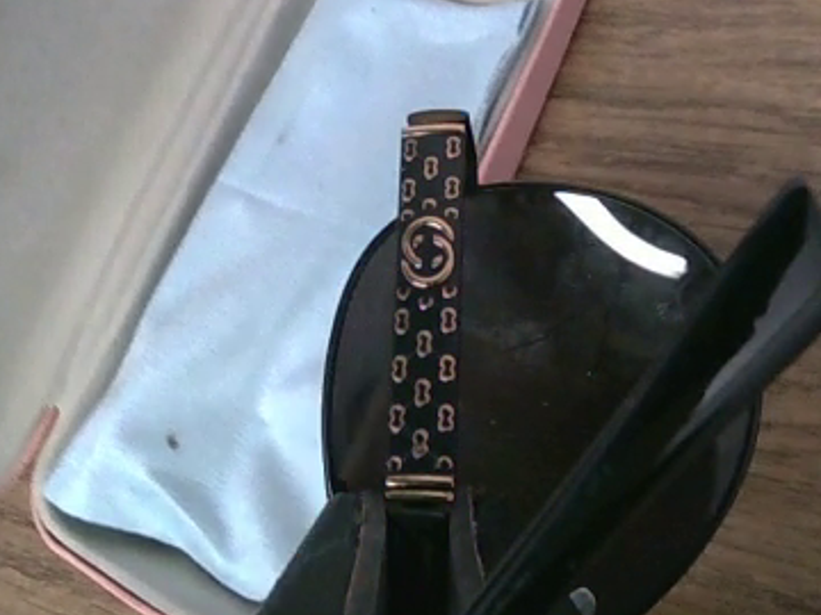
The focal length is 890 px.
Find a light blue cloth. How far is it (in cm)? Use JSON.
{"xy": [194, 454], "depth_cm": 17.4}
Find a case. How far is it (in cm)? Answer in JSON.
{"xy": [74, 10], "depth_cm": 17.2}
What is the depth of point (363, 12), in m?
0.195
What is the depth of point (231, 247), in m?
0.191
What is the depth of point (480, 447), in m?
0.107
